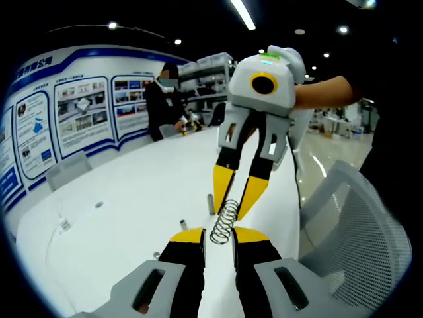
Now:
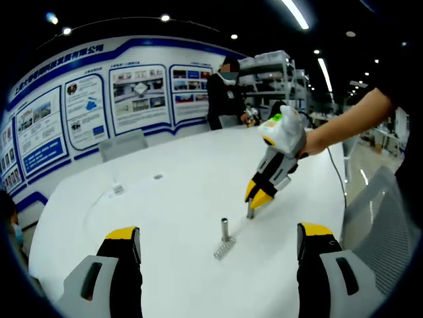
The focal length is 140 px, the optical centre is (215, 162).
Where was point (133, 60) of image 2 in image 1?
[77, 73]
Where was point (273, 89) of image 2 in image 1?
[214, 91]
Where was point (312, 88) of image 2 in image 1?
hidden
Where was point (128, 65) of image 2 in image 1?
[72, 79]
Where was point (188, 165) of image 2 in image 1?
[126, 187]
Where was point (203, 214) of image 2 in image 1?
[143, 243]
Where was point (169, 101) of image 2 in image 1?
[111, 115]
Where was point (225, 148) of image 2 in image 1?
[164, 162]
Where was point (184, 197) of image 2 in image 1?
[124, 225]
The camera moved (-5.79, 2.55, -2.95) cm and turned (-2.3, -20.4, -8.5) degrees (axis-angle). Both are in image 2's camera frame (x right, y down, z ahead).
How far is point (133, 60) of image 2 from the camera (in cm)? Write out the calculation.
In image 1: (77, 73)
Lens distortion: too large to triangulate
Estimated depth ≈ 145.7 cm
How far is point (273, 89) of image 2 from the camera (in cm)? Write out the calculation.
In image 1: (214, 91)
Lens distortion: too large to triangulate
Estimated depth ≈ 208.2 cm
